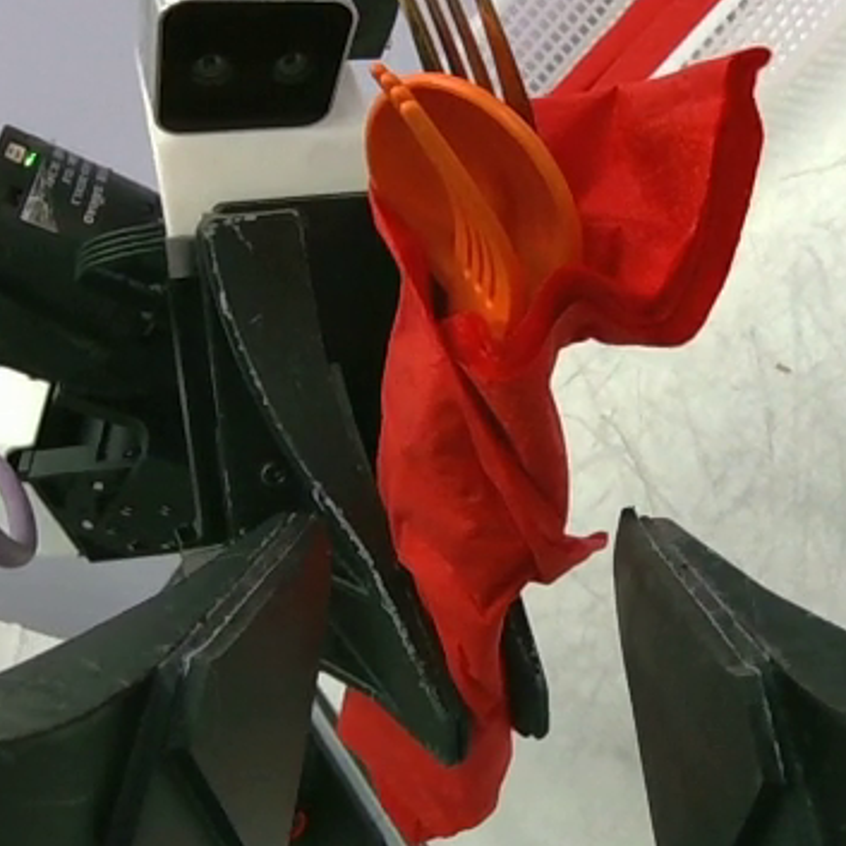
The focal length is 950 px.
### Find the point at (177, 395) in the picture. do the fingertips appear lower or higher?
The fingertips are lower in the picture.

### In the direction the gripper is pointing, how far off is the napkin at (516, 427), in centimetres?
About 1.3 cm along the axis.

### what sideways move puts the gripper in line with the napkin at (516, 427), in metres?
0.010 m right, more or less.

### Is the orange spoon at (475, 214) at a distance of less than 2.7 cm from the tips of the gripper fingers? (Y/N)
N

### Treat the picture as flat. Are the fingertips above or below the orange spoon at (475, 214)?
In the picture, the fingertips are below the orange spoon at (475, 214).

